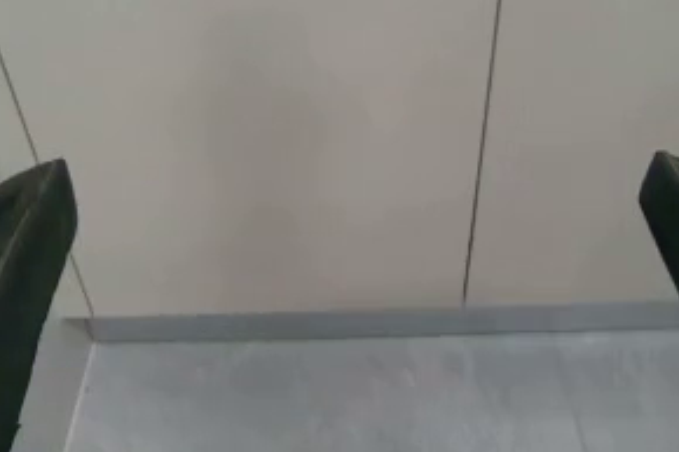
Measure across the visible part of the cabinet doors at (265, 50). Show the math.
Actual span ≈ 39.8 cm
Edges: (3, 50), (490, 50)
Apparent span = 490 - 3 = 487 px
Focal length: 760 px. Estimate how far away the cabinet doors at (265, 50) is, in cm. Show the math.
Depth = focal length × actual span / apparent span = 760 × 39.8 / 487 = 62.1 cm
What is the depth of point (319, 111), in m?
0.66
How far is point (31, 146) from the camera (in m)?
0.68
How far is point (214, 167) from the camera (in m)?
0.70
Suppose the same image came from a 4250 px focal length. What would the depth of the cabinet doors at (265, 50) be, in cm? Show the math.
Depth = focal length × actual span / apparent span = 4250 × 39.8 / 487 = 347.3 cm
